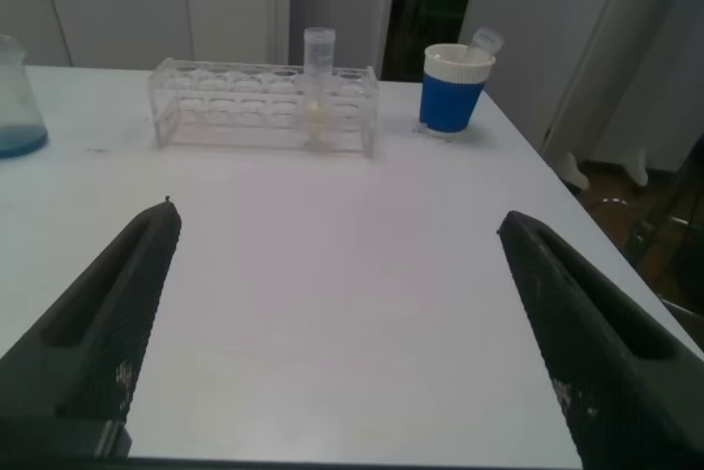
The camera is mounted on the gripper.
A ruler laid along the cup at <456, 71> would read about 10.4 centimeters.
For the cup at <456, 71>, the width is 6.4 centimeters.
